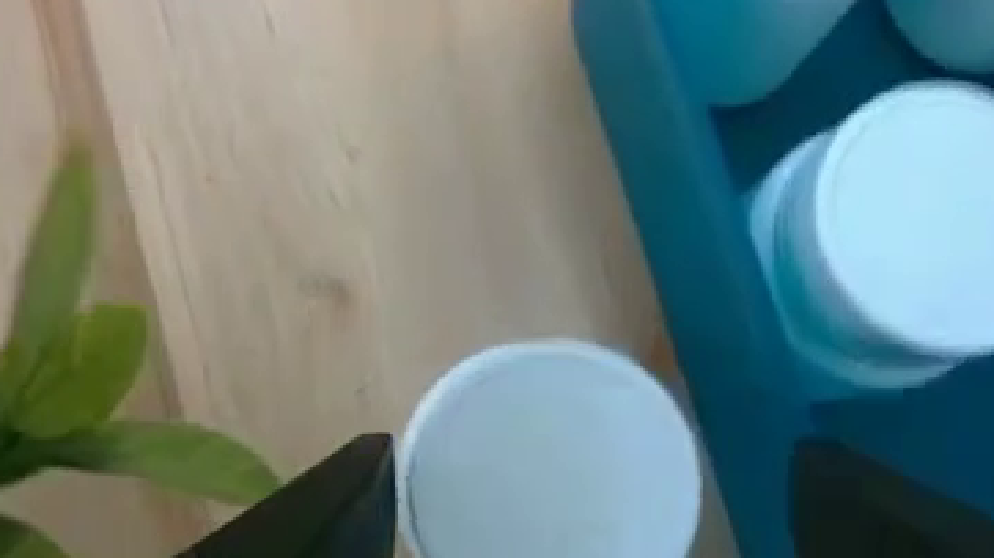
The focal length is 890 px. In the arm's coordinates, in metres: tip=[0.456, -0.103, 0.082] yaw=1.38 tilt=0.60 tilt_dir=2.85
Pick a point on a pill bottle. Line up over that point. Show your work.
Pill bottle: pixel (550, 490)
Spot straight below the gripper: (598, 474)
Gap right in the image ≈ -0.006 m
Gap up in the image ≈ -0.002 m
Image right, in the arm's axes = (cos(yaw), sin(yaw)) = (cos(1.38), sin(1.38)) = (0.190, 0.982)
Image up, in the arm's axes = (-sin(yaw), cos(yaw)) = (-0.982, 0.190)
Move = gap right × image right + gap up × image up = -0.006 × (0.190, 0.982) + (-0.002) × (-0.982, 0.190) = (0.001, -0.006) m
New position = tip + move = (0.456, -0.103) + (0.001, -0.006) = (0.457, -0.109) m
Length of the move = √(0.001² + (-0.006)²) = 0.006 m
Lined up before the move (within 0.02 m)? 0.006 < 0.02, so yes
